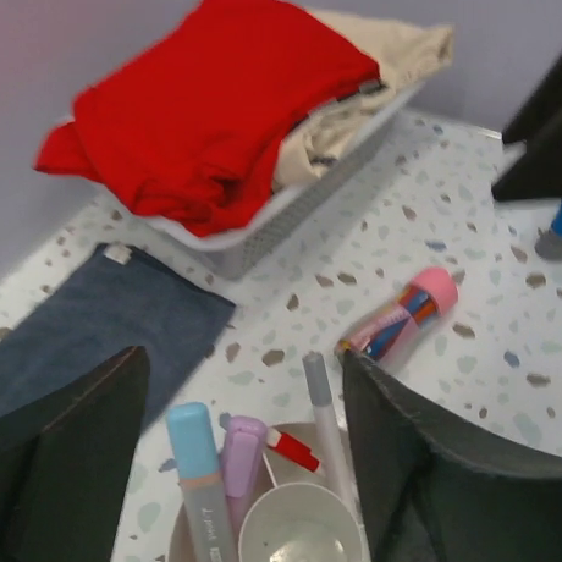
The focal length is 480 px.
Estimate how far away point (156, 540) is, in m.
0.346
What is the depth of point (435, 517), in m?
0.070
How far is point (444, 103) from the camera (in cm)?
66.2
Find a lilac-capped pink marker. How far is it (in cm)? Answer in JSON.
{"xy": [244, 439], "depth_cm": 27.3}
